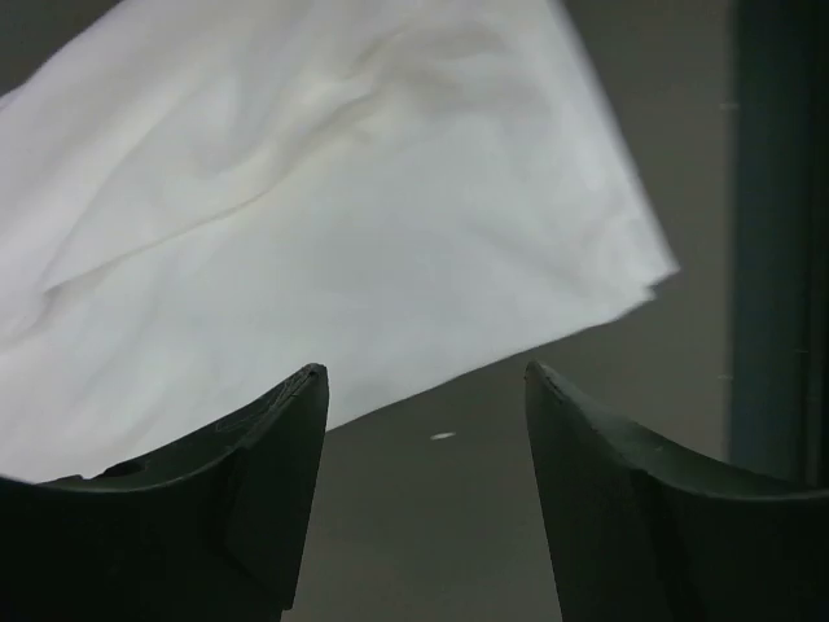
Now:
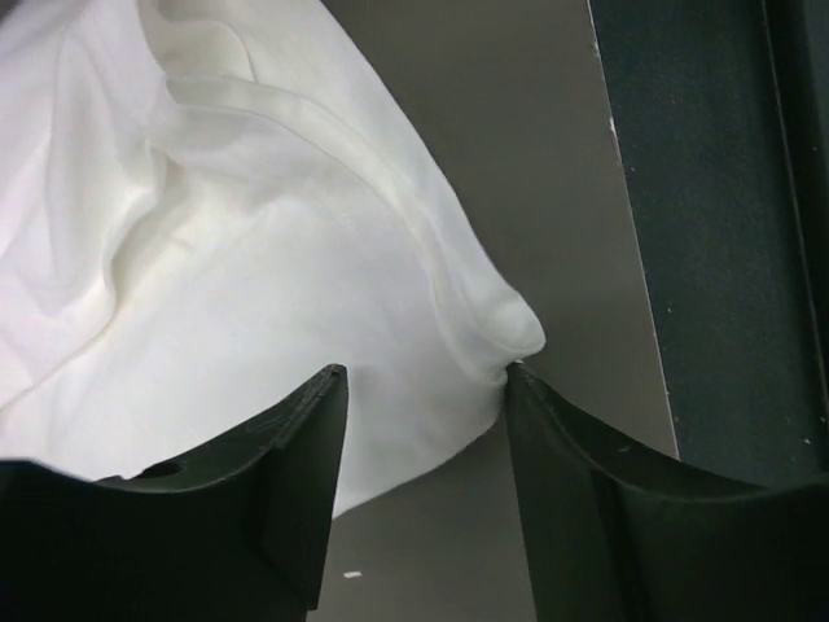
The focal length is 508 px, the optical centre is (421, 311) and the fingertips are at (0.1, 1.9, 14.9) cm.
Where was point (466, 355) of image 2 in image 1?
[608, 267]
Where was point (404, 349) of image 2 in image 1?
[552, 253]
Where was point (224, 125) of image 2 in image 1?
[469, 37]
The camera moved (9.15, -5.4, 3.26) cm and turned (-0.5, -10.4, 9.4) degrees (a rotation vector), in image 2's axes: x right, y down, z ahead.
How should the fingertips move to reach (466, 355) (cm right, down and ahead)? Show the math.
Match in image 1: (608, 267)
Lens distortion: small
Without the rotation = (608, 267) rotated by (0.5, 10.4, -9.4) degrees = (710, 218)
Parallax in x = 710 - 466 = 244 px
Pixels from centre = 710 - 421 = 289 px
Depth = (focal length × move right - pixels from centre × move ahead) / parallax = (508 × 9.15 - 289 × 3.26) / 244 = (4648.2 - 942.14) / 244 = 3706.06 / 244 = 15.2 cm
Right of the camera = (x - centre x) × depth / focal length = (466 - 421) × 15.2 / 508 = 1.3 cm
Down from the camera = (y - centre y) × depth / focal length = (355 - 311) × 15.2 / 508 = 1.3 cm
From the fingertips = (right, down, depth) - fingertips = (1.3, 1.3, 15.2) - (0.1, 1.9, 14.9) = (1.2, -0.6, 0.3) cm
If I closed now, would that point be between the fingertips? maybe
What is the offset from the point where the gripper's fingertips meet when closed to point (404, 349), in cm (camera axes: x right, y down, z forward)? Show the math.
Match in image 1: (552, 253)
Lens distortion: small
Without the rotation = (552, 253) rotated by (0.5, 10.4, -9.4) degrees = (643, 215)
Parallax in x = 643 - 404 = 239 px
Pixels from centre = 643 - 421 = 222 px
Depth = (focal length × move right - pixels from centre × move ahead) / parallax = (508 × 9.15 - 222 × 3.26) / 239 = (4648.2 - 723.72) / 239 = 3924.48 / 239 = 16.4 cm
Right of the camera = (x - centre x) × depth / focal length = (404 - 421) × 16.4 / 508 = -0.5 cm
Down from the camera = (y - centre y) × depth / focal length = (349 - 311) × 16.4 / 508 = 1.2 cm
From the fingertips = (right, down, depth) - fingertips = (-0.5, 1.2, 16.4) - (0.1, 1.9, 14.9) = (-0.6, -0.7, 1.5) cm
If I closed now, would that point be between the fingertips? maybe
